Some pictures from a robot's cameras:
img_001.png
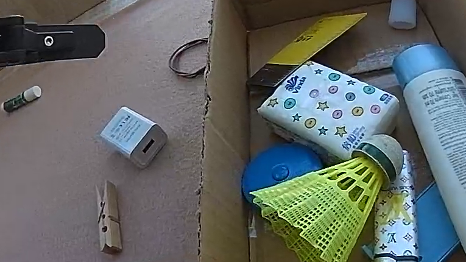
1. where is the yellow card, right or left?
right
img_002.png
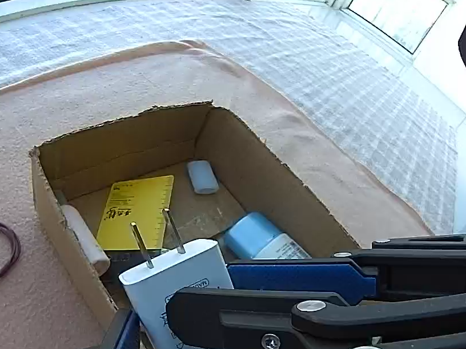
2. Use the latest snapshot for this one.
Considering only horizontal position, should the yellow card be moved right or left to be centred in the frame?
right
